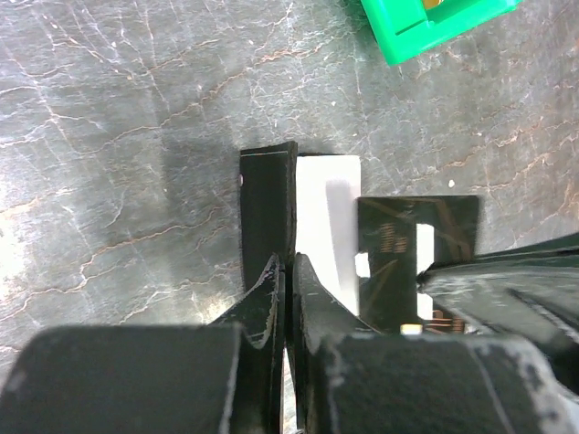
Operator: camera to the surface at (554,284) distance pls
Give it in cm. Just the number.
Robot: 14.7
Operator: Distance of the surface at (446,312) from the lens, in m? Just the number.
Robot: 0.171
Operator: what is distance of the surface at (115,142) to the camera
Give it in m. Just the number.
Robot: 0.167
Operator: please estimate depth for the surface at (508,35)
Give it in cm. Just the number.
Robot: 31.6
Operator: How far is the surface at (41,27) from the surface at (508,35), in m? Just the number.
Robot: 0.353
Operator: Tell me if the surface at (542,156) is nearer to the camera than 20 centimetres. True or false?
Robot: False
